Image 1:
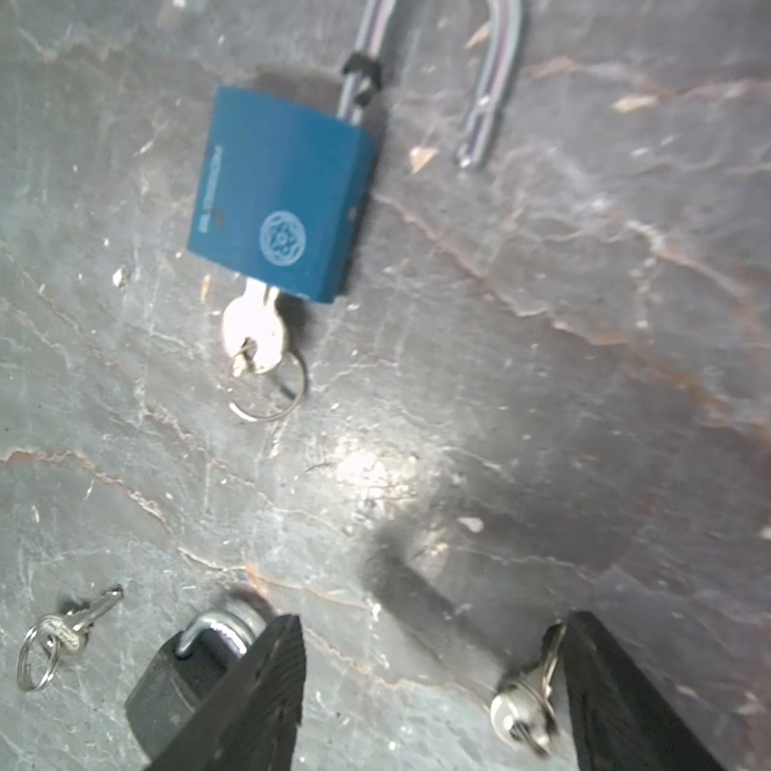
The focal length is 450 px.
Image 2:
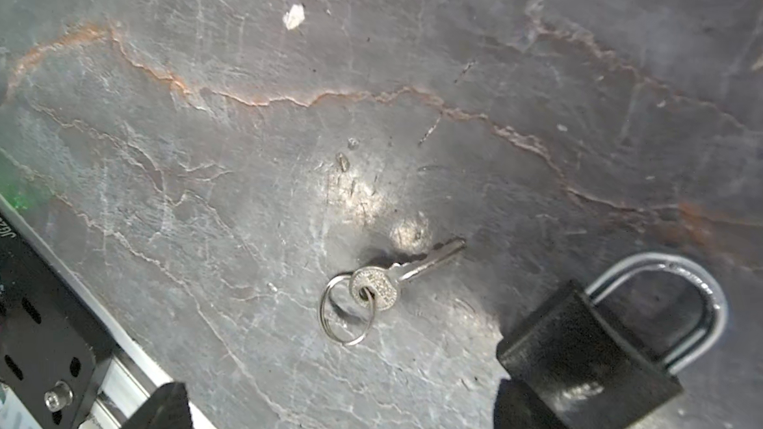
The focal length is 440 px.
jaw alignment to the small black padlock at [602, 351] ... 0.06 metres to the right, 0.00 metres up
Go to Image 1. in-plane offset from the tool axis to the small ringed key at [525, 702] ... 0.02 metres to the right, 0.02 metres down
